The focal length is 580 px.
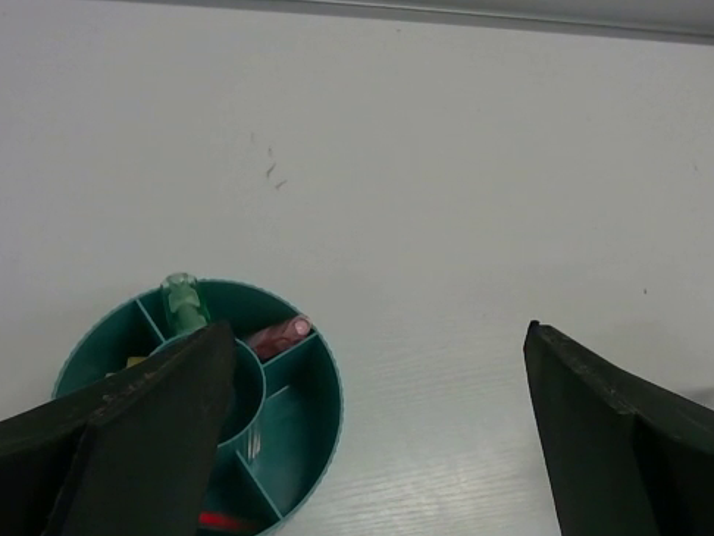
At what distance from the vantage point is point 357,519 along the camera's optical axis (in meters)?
0.381

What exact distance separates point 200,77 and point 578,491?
1.766ft

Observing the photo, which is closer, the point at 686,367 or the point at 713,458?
the point at 713,458

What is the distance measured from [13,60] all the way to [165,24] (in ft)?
0.455

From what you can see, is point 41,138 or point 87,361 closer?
point 87,361

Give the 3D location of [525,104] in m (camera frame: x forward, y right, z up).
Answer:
(0.614, 0.184, 0.178)

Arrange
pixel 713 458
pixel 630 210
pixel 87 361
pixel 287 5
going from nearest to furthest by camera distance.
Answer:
pixel 713 458, pixel 87 361, pixel 630 210, pixel 287 5

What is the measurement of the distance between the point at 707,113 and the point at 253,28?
0.539 m

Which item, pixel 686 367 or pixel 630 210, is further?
pixel 630 210

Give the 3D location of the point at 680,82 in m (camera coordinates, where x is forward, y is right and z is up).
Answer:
(0.687, 0.407, 0.233)

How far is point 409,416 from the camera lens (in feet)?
1.380

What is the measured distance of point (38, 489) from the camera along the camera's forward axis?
74 mm

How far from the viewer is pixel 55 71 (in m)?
0.532

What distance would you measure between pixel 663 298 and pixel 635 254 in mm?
49

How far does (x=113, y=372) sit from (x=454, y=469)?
235mm

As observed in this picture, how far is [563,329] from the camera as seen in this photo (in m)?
0.474

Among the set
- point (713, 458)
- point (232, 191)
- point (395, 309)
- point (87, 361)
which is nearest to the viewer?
point (713, 458)

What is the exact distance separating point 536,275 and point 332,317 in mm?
187

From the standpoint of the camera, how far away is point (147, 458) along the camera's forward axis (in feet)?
0.339

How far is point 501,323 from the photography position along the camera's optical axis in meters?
0.469

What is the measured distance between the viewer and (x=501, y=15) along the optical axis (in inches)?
29.50

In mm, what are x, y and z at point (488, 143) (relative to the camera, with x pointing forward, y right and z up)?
(575, 134, 127)

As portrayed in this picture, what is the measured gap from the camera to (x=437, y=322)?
0.462 metres
